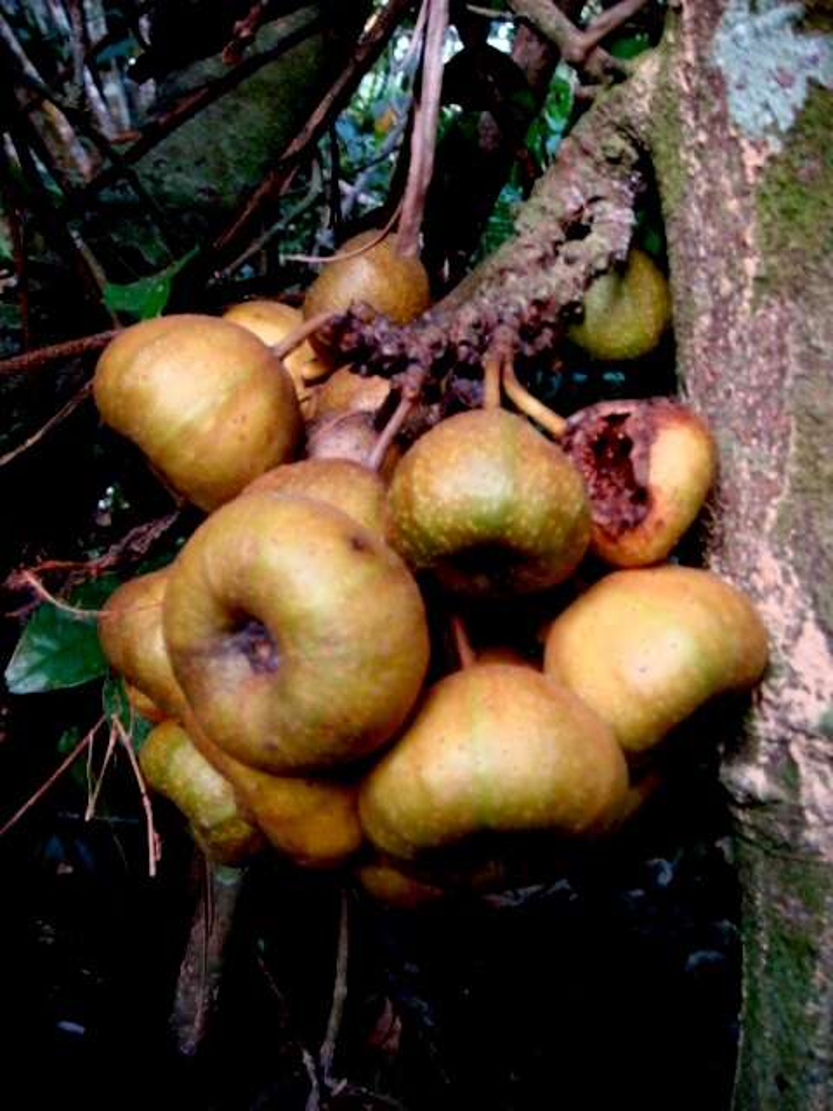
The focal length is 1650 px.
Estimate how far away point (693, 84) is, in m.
0.355
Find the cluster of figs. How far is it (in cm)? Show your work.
Pixel: (380, 596)
Edge pixels: (99, 408), (672, 726)
Span in the image = √((672 − 99)² + (726 − 408)²) = 655 px
Actual span ≈ 12.8 cm
Depth = focal length × actual span ÷ span in the image = 1650 × 12.8 ÷ 655 = 32.2 cm
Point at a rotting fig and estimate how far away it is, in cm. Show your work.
Pixel: (641, 474)
Edge pixels: (641, 401), (642, 565)
Span in the image = √((642 − 641)² + (565 − 401)²) = 164 px
Actual span ≈ 3.3 cm
Depth = focal length × actual span ÷ span in the image = 1650 × 3.3 ÷ 164 = 33.2 cm
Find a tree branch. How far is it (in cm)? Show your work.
Pixel: (537, 254)
Edge pixels: (370, 372), (655, 80)
Span in the image = √((655 − 370)² + (372 − 80)²) = 408 px
Actual span ≈ 9.4 cm
Depth = focal length × actual span ÷ span in the image = 1650 × 9.4 ÷ 408 = 38.0 cm
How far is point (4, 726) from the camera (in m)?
0.498
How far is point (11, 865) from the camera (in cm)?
55.3
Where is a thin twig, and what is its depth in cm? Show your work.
Pixel: (337, 992)
Edge pixels: (327, 1084), (346, 889)
Span in the image = √((346 − 327)² + (1084 − 889)²) = 196 px
Actual span ≈ 5.3 cm
Depth = focal length × actual span ÷ span in the image = 1650 × 5.3 ÷ 196 = 44.6 cm
